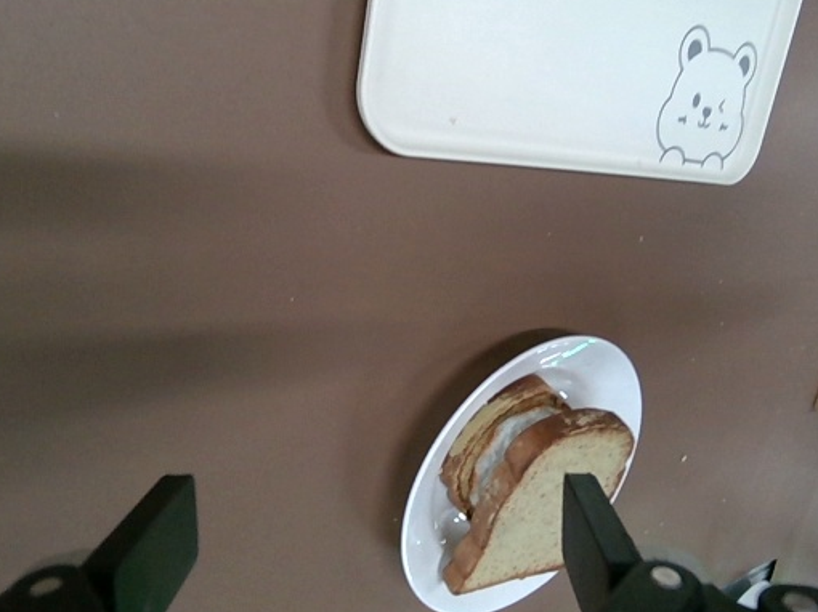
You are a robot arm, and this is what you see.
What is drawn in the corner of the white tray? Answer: A winking cartoon bear-like animal, outlined in gray.
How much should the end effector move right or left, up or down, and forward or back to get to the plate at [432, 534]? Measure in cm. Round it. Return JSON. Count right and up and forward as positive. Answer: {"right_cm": 2, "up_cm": -15, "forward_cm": 25}
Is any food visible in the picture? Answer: Yes, sliced bread.
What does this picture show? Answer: A brown surface holds a white oval dish of bread slices and a white tray with a cartoon animal on it, with black gripper fingers at the bottom edge.
